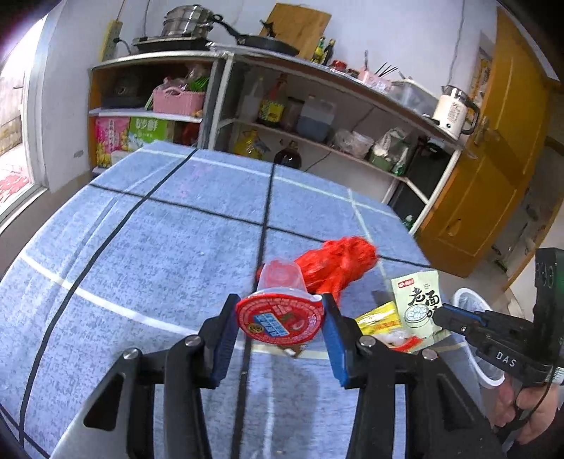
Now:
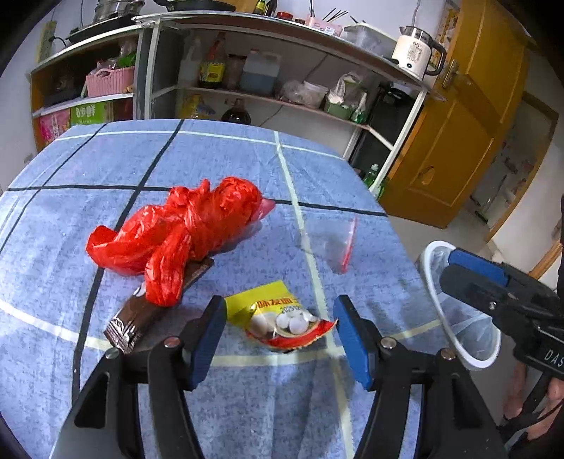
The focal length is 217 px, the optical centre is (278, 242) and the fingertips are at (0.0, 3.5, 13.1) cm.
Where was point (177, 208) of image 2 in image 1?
[335, 256]
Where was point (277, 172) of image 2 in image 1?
[359, 228]
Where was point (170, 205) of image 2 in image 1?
[331, 252]
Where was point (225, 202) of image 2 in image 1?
[362, 255]
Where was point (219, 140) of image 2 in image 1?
[311, 192]
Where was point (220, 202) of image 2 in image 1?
[358, 255]
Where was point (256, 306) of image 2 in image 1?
[373, 327]
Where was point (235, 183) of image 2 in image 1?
[363, 242]
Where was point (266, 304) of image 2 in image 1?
[379, 326]
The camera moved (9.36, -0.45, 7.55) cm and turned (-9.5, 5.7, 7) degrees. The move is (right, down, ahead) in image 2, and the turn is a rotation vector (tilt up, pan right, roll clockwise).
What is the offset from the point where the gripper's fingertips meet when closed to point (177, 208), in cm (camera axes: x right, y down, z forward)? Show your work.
Same point in image 1: (335, 256)
Lens distortion: too large to triangulate
Estimated depth ≈ 12.1 cm
Right of the camera ≈ -6.2 cm
Down from the camera ≈ -2.0 cm
Offset = (right, down, depth) - fingertips = (-6.2, -2.0, 12.1) - (0.0, 3.5, 13.1) = (-6.2, -5.5, -1.0) cm
Would the fingertips close on that exact spot? no
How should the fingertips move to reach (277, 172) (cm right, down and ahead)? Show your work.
Same point in image 1: (359, 228)
Lens distortion: too large to triangulate
Estimated depth ≈ 26.6 cm
Right of the camera ≈ -0.2 cm
Down from the camera ≈ -8.9 cm
Offset = (right, down, depth) - fingertips = (-0.2, -8.9, 26.6) - (0.0, 3.5, 13.1) = (-0.2, -12.4, 13.5) cm
Would the fingertips close on that exact spot? no
